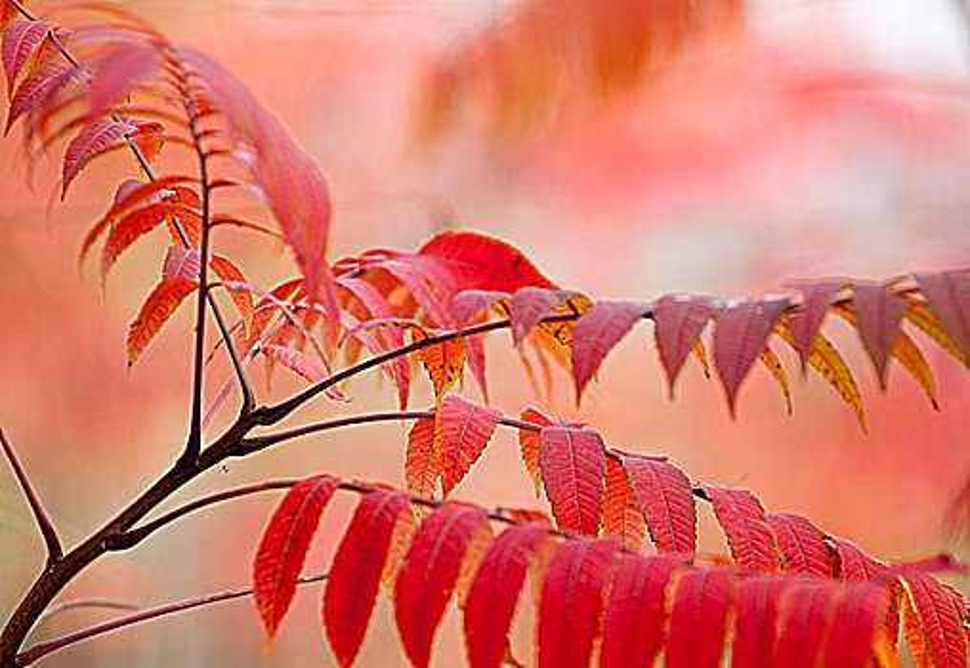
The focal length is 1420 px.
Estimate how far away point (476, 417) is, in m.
0.728
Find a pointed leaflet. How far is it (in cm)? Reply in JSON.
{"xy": [287, 548], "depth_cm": 64.1}
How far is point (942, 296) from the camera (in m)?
0.575
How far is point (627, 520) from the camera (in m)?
0.776
